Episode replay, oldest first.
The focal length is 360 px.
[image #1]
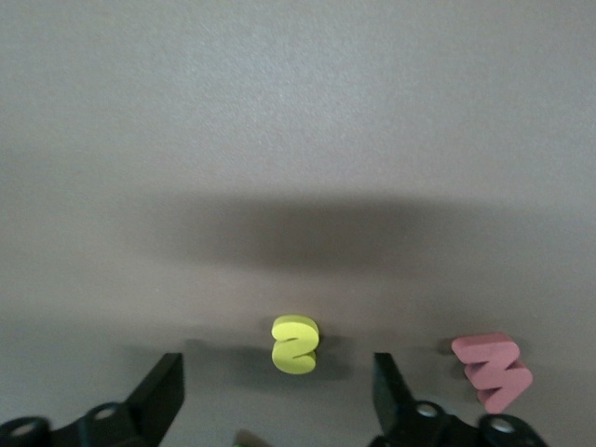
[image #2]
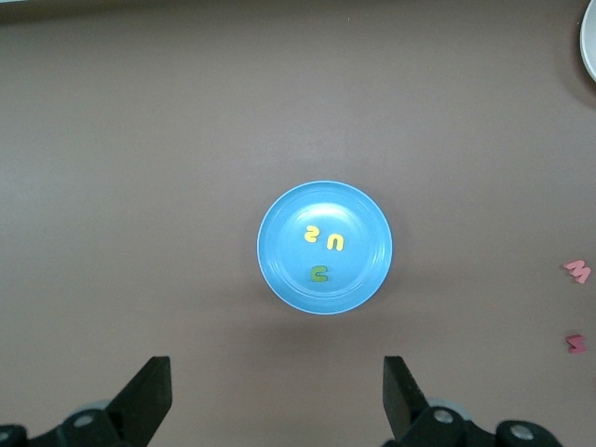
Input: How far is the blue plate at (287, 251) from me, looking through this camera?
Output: 54.9 centimetres.
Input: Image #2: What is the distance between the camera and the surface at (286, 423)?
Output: 57.2 centimetres.
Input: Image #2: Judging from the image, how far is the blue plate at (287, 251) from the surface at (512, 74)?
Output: 42.0 centimetres.
